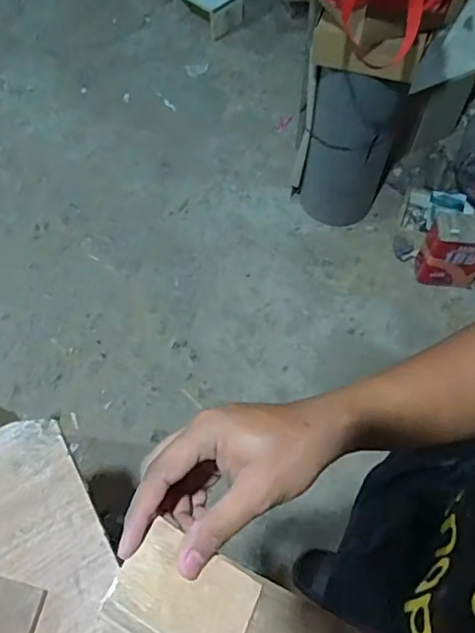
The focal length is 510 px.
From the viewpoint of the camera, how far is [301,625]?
12.61 inches

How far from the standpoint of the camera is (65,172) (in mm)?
1836

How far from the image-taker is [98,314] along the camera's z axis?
5.322 ft

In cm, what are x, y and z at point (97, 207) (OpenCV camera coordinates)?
(-50.4, -39.7, 178.2)

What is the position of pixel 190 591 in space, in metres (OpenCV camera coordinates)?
(-0.027, 0.153, 0.309)

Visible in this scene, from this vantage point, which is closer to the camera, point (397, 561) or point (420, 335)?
point (397, 561)

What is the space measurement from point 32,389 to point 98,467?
31.7cm

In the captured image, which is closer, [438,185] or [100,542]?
[100,542]

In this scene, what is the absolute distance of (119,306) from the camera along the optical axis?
163.0 cm

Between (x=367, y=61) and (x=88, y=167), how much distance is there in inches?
43.49

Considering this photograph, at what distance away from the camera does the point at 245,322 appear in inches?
62.80

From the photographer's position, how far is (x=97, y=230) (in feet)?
5.757

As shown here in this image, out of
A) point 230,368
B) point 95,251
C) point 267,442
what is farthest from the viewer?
point 95,251

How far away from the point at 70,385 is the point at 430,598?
1350 mm

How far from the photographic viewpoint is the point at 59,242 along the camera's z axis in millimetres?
1746

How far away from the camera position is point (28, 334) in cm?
161.1

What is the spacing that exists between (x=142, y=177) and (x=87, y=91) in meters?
0.601

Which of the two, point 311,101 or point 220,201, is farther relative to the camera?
point 220,201

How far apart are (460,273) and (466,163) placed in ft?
1.339

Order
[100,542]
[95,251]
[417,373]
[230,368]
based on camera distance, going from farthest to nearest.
1. [95,251]
2. [230,368]
3. [100,542]
4. [417,373]

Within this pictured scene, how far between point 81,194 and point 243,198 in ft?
1.925

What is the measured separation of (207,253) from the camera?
1662mm

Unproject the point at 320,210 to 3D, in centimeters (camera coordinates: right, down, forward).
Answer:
(28.0, -36.8, 171.5)
